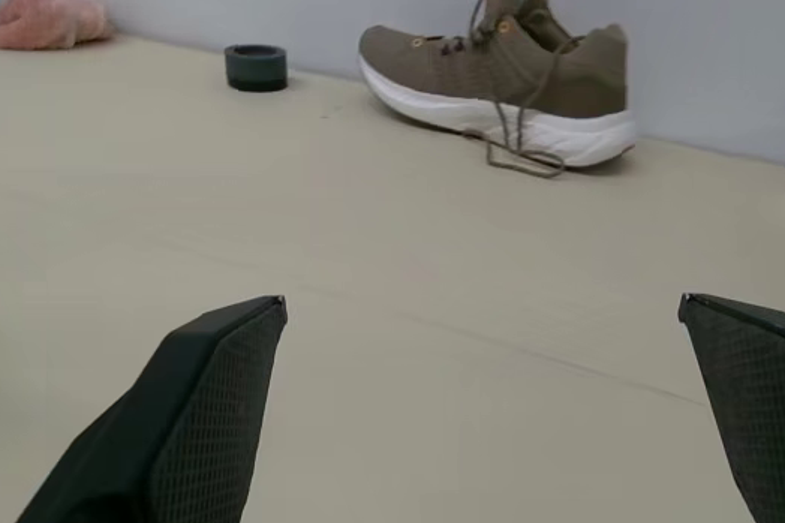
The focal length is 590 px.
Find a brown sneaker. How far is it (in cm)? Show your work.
Location: (538, 92)
Edges: (473, 134), (547, 0)
Size in the image = √((547 − 473)² + (134 − 0)²) = 153 px
True size ≈ 12.8 cm
Distance from the camera = focal length × true size / size in the image = 590 × 12.8 / 153 = 49.4 cm
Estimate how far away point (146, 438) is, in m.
0.060
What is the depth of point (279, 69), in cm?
60.1
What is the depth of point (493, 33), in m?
0.484
